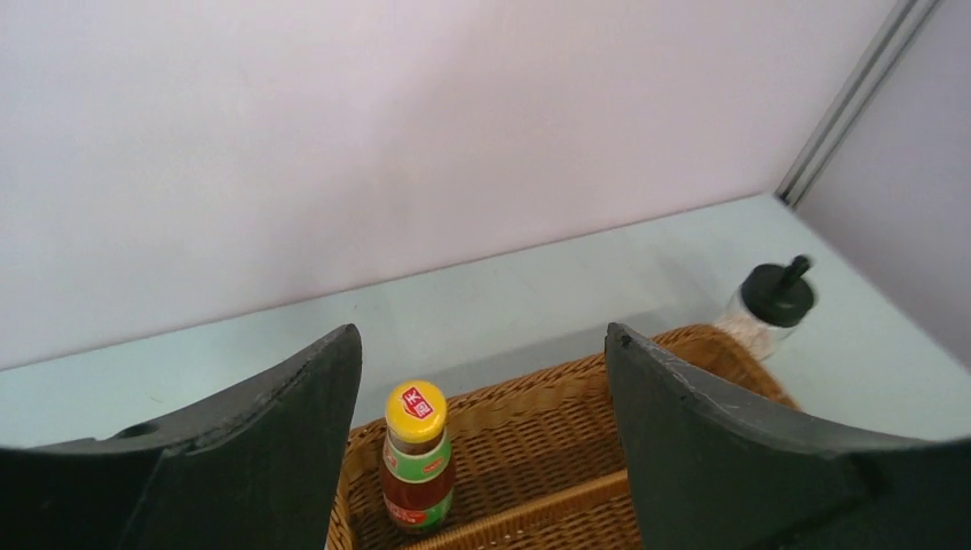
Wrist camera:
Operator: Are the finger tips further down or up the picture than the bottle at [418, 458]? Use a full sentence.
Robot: In the picture, the finger tips appear further up.
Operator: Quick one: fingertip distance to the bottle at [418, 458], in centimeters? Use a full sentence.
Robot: From the fingertips, the distance to the bottle at [418, 458] comes to 16.5 cm.
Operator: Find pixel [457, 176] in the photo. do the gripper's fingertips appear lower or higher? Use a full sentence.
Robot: In the photo, the gripper's fingertips appear lower than pixel [457, 176].
